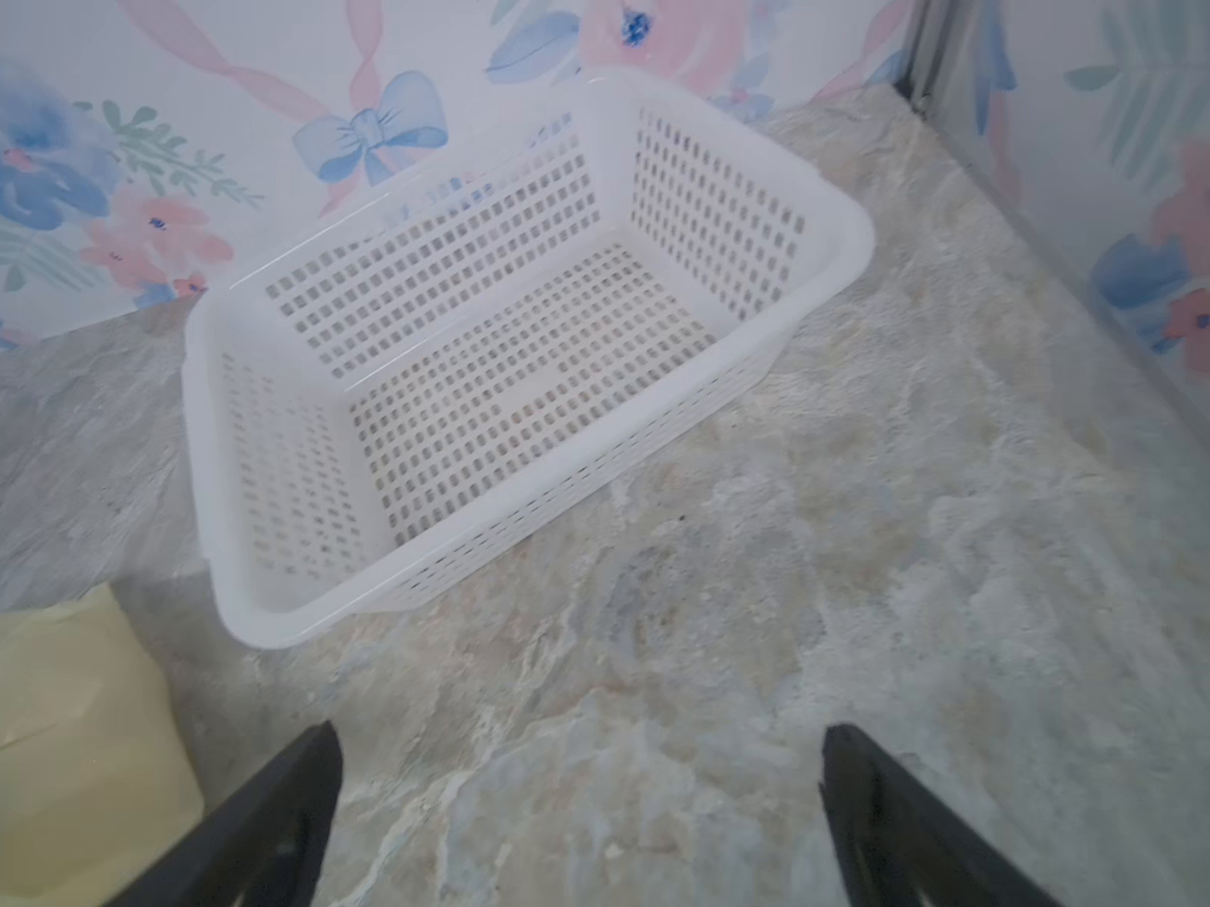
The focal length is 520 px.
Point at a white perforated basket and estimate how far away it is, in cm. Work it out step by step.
Position in the image: (199, 446)
Edge pixels: (196, 523), (786, 150)
Apparent size = √((786 - 196)² + (523 - 150)²) = 698 px
Actual size ≈ 36.2 cm
Depth = focal length · actual size / apparent size = 520 · 36.2 / 698 = 27.0 cm
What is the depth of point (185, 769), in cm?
28.3
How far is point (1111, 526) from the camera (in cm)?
26.6
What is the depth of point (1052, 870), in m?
0.210
